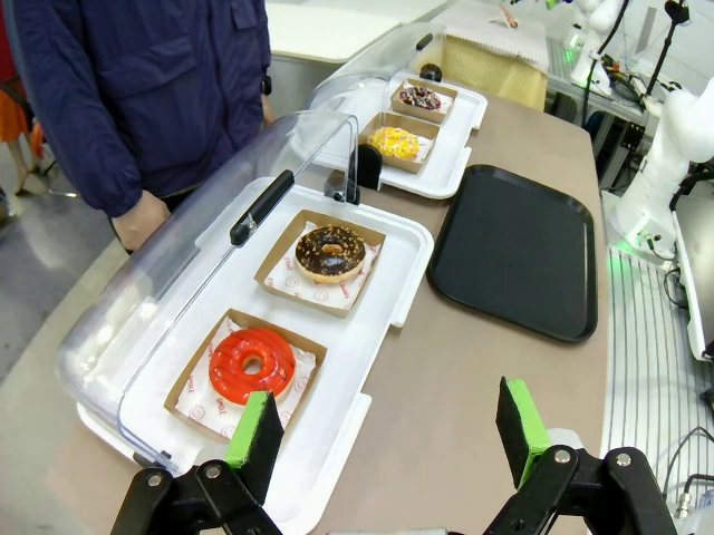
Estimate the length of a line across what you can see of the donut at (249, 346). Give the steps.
Real size ≈ 9.5 cm
Edge pixels: (209, 375), (293, 354)
Size in pixels = √((293 - 209)² + (375 - 354)²) = 87 px
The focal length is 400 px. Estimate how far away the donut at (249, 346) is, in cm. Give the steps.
Depth = focal length × real size / size in pixels = 400 × 9.5 / 87 = 43.7 cm
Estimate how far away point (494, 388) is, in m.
0.459
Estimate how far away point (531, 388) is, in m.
0.460
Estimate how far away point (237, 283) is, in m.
0.528
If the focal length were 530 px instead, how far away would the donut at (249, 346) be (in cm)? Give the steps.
Depth = focal length × real size / size in pixels = 530 × 9.5 / 87 = 57.9 cm
